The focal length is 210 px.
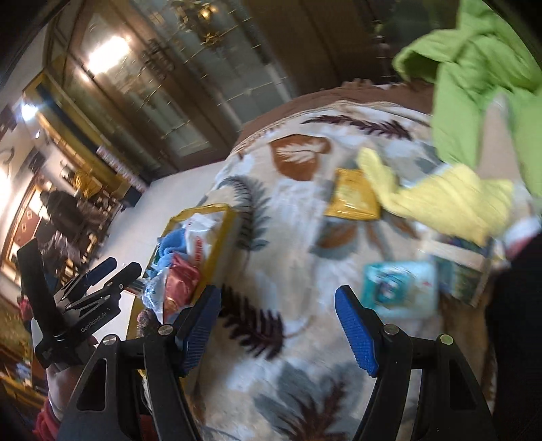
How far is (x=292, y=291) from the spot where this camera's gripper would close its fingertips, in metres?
0.107

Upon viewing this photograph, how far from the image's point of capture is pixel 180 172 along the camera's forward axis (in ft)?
6.093

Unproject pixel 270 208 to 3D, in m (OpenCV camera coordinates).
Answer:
(-0.009, -0.037, 0.316)

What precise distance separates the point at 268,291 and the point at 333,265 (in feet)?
0.275

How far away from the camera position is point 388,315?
0.508 ft

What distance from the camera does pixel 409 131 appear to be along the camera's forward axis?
0.267 metres

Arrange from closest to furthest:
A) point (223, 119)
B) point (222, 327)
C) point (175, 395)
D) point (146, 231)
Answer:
point (175, 395) → point (222, 327) → point (223, 119) → point (146, 231)

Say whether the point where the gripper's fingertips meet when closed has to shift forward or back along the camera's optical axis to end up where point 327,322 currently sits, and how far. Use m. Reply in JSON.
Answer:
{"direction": "forward", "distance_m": 0.070}

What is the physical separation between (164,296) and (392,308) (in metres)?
0.287

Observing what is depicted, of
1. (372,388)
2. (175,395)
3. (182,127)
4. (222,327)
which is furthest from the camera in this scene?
(182,127)

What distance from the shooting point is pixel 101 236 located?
2.391m

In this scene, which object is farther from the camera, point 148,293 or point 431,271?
point 148,293

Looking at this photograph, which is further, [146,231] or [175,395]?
[146,231]

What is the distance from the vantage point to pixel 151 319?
0.896ft

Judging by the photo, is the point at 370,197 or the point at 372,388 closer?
the point at 372,388

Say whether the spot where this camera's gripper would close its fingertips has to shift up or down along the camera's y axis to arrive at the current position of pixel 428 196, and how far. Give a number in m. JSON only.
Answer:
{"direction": "up", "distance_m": 0.072}

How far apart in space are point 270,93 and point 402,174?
3.058 feet

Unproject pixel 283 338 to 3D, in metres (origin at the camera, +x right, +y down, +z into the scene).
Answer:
(0.008, 0.115, 0.209)

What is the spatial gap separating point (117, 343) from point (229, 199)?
33.8 cm

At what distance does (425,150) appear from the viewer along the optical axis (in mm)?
240

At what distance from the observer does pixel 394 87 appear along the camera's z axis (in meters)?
0.320

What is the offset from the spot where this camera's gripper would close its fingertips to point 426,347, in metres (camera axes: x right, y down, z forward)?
(0.060, 0.010, -0.070)

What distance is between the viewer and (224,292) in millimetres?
279

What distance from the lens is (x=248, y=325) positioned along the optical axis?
0.239 m

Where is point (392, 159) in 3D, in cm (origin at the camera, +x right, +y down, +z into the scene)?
(16.9, -10.9, 25.8)

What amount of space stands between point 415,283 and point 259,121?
0.512 metres

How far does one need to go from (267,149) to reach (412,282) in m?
0.360
